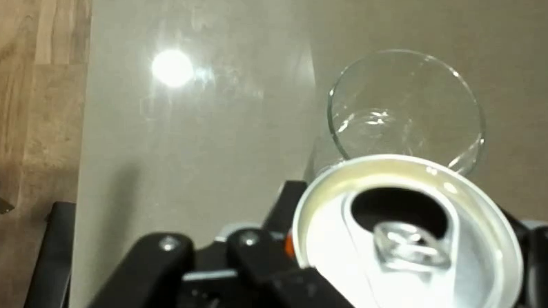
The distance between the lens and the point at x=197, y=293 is 11.7 cm.
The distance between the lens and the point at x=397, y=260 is 14.1 cm.
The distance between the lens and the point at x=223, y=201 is 36.7 cm.
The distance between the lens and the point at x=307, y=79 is 41.2 cm.
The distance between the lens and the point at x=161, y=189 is 36.6 cm.
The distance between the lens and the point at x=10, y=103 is 134.4 cm.
